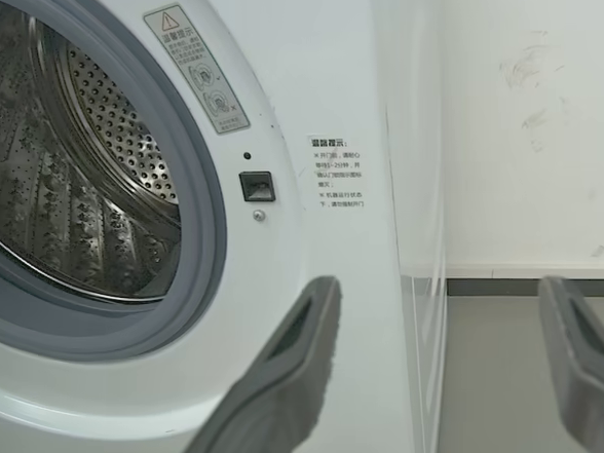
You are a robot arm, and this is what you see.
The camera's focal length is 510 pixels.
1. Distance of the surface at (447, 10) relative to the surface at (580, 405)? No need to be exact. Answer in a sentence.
The surface at (580, 405) and the surface at (447, 10) sit about 85 centimeters from each other.
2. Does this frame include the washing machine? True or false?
true
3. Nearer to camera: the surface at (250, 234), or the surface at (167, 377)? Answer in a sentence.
Looking at the surface at (250, 234) and the surface at (167, 377), what sits nearer the lens is the surface at (250, 234).
